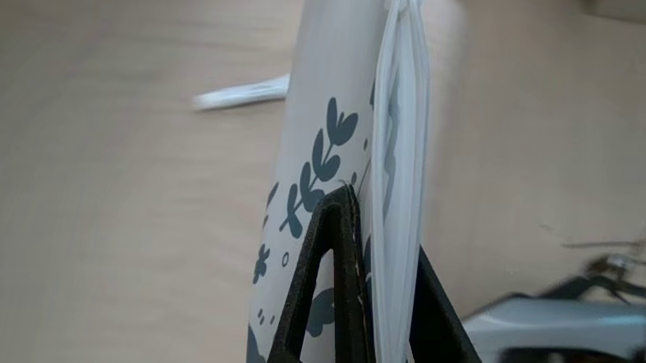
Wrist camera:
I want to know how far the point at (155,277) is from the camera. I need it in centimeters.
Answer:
The depth is 28.3 centimeters.
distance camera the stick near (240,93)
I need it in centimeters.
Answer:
34.0 centimeters.
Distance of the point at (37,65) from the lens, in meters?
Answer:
0.373 meters from the camera.
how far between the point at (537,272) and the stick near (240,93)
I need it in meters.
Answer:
The distance is about 0.936 meters.
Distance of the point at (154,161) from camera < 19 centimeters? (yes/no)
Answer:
no
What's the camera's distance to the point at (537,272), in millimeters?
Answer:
Close to 1096 millimeters.
